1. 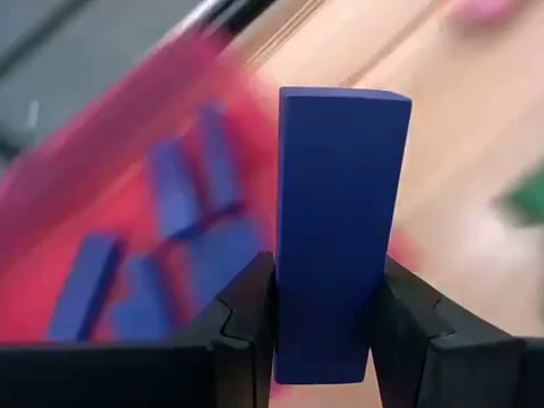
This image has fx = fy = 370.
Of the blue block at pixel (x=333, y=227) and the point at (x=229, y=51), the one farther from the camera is the point at (x=229, y=51).
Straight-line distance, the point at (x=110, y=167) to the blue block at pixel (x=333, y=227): 22.7 cm.
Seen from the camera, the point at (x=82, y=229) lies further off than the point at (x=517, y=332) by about 7.3 cm.
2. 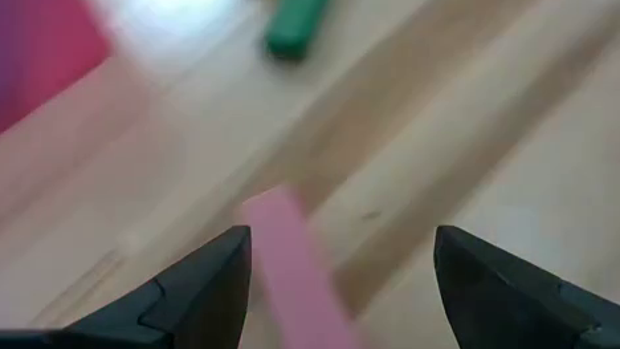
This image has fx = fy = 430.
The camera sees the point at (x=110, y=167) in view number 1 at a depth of 26.2 cm.
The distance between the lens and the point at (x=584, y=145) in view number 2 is 18.7 cm.
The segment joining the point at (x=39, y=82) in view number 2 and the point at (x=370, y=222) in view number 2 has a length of 19.5 cm.
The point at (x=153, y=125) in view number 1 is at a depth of 25.7 cm.
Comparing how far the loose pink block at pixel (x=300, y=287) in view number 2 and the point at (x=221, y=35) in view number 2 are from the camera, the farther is the point at (x=221, y=35) in view number 2.
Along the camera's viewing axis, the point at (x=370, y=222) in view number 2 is 18.6 cm out.
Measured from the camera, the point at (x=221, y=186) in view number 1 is 23.7 cm away.
